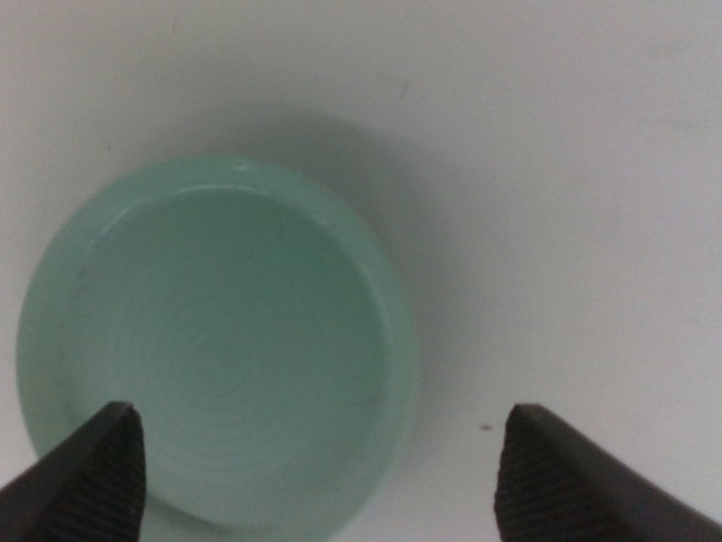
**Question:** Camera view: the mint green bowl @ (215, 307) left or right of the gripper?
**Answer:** Left

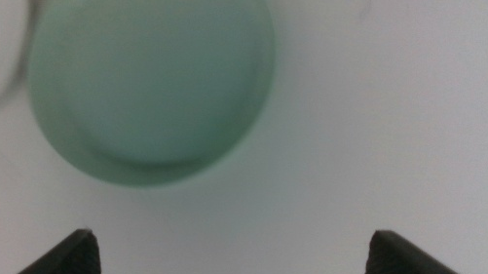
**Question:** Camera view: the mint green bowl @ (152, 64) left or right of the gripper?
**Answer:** Left

